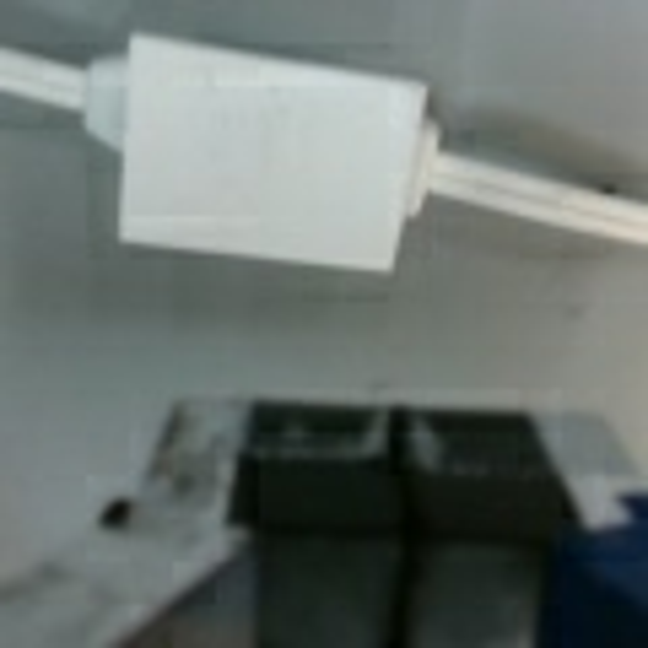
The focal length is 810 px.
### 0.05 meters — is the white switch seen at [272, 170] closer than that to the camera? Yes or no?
no

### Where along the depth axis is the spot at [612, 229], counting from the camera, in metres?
about 0.14 meters

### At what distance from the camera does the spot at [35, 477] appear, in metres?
about 0.19 meters

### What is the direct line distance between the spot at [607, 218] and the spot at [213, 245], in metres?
about 0.07 meters

